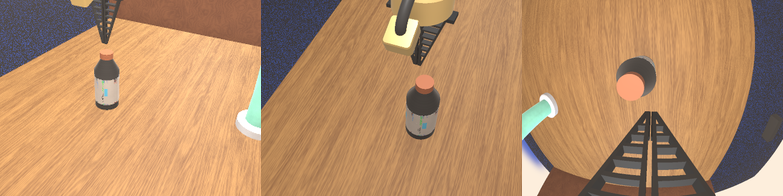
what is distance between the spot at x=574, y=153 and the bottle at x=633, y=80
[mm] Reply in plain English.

About 502 mm.

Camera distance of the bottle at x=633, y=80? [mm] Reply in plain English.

Around 114 mm.

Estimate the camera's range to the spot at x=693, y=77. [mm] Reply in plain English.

I'd say 252 mm.

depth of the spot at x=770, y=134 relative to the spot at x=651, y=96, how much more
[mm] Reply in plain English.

Just about 1043 mm.

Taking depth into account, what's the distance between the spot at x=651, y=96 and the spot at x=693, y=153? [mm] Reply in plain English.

It's about 271 mm.

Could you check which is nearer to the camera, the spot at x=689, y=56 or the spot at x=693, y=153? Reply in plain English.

The spot at x=689, y=56 is in front.

